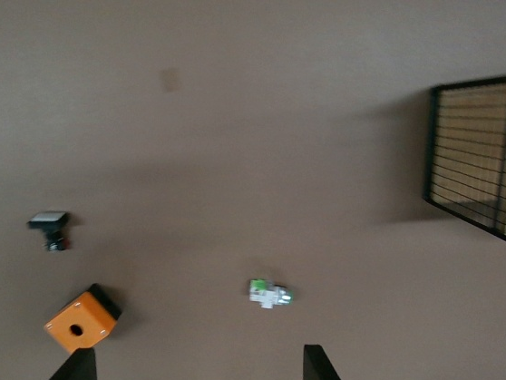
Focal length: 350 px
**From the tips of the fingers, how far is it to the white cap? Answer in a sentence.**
Right now, the white cap is 44.8 centimetres from the gripper tips.

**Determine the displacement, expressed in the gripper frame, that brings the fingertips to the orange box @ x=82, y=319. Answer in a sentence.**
The gripper should go 20.7 centimetres left, 12.0 centimetres down and 36.2 centimetres forward.

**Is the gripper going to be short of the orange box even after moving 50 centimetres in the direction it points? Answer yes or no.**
No.

